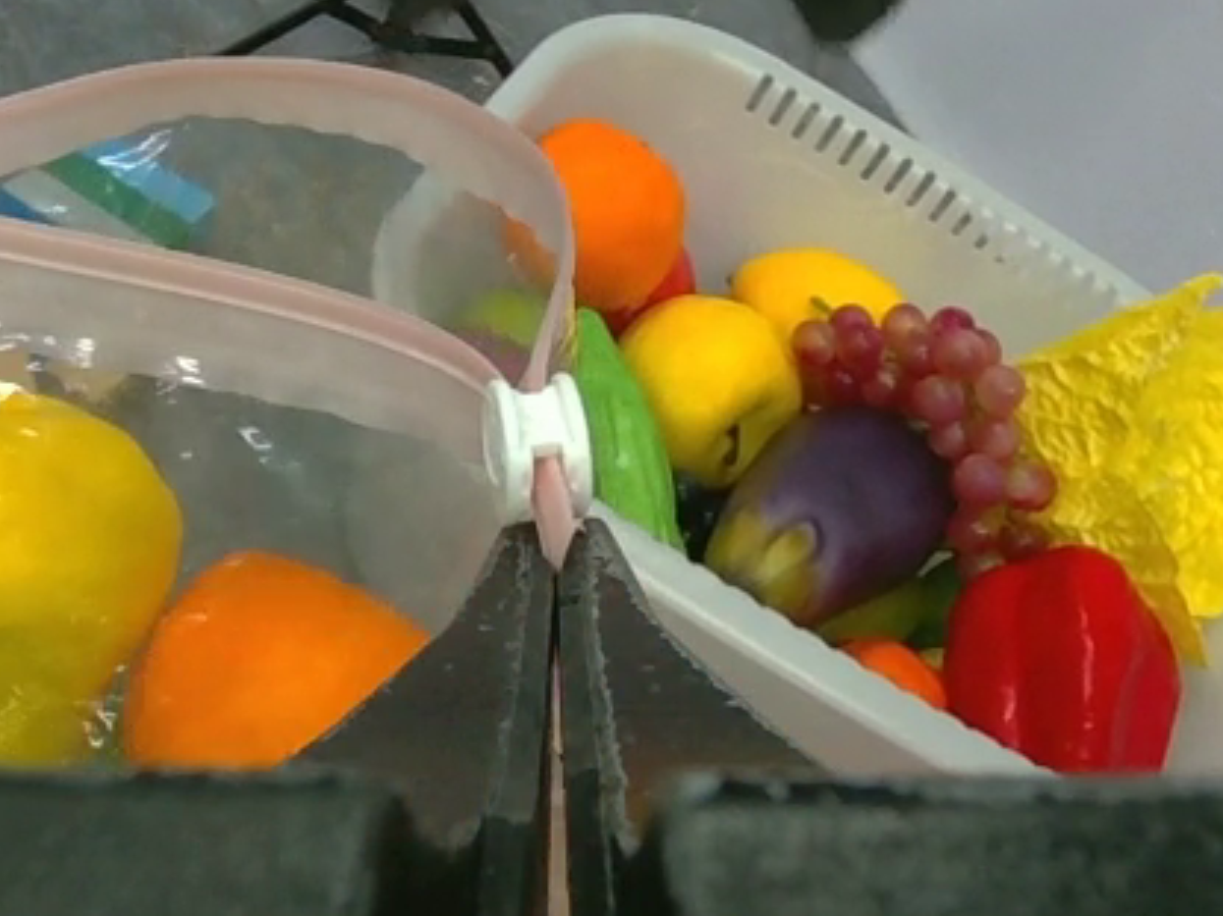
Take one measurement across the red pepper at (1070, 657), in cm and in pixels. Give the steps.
Physical span ≈ 7.4 cm
Edge pixels: (951, 652), (1177, 663)
Span in pixels = √((1177 − 951)² + (663 − 652)²) = 226 px
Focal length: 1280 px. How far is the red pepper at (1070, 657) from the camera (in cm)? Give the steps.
Distance = focal length × physical span ÷ span in pixels = 1280 × 7.4 ÷ 226 = 41.9 cm
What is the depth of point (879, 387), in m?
0.480
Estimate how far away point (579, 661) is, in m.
0.100
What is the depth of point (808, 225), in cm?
57.3
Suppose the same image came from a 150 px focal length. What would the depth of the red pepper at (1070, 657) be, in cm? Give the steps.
Distance = focal length × physical span ÷ span in pixels = 150 × 7.4 ÷ 226 = 4.9 cm
